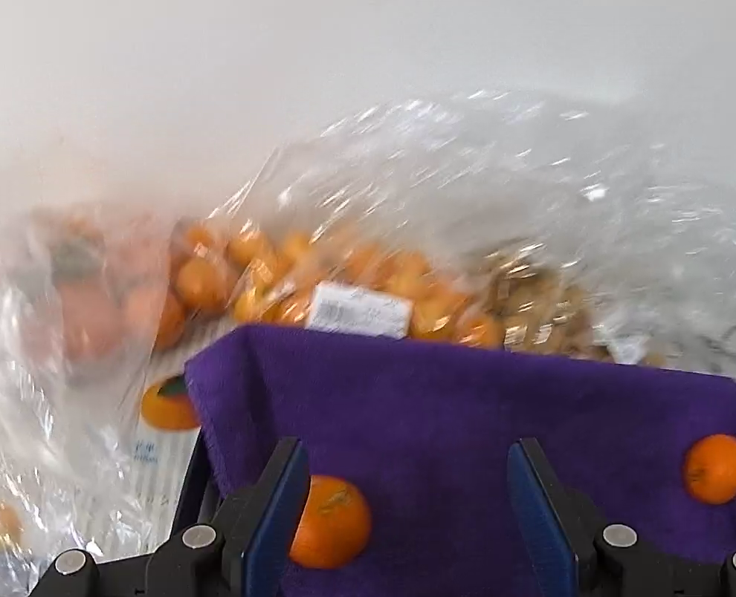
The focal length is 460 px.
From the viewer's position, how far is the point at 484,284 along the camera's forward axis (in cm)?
29.1

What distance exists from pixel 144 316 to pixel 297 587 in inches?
6.00

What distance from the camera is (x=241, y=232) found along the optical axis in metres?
0.264

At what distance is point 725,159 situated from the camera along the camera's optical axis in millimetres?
311

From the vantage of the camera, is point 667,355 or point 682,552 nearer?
point 682,552

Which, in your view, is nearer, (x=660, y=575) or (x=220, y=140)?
(x=660, y=575)

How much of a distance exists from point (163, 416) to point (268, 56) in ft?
0.754

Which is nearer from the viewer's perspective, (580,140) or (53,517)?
(53,517)

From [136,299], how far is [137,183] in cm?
13.5

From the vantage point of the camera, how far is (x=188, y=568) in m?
0.064

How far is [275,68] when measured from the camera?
273 millimetres

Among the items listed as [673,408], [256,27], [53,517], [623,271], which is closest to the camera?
[53,517]

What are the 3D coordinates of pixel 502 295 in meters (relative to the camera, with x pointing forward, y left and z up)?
(0.289, -0.087, 0.003)

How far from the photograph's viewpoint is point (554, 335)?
0.850 ft

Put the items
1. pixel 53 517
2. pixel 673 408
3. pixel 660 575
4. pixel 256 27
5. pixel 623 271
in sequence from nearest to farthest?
1. pixel 660 575
2. pixel 53 517
3. pixel 673 408
4. pixel 256 27
5. pixel 623 271

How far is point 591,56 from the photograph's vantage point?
0.267m

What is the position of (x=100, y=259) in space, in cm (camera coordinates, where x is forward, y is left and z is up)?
(23.4, 15.6, 2.5)

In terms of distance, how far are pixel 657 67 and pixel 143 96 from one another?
1.242 ft

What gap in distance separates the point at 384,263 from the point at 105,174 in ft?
0.758

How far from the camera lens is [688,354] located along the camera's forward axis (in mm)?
266

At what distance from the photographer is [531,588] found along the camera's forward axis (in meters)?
0.167

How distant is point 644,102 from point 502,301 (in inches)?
7.94

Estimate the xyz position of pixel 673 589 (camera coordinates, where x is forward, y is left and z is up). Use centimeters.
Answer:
(5.3, -5.2, -5.0)
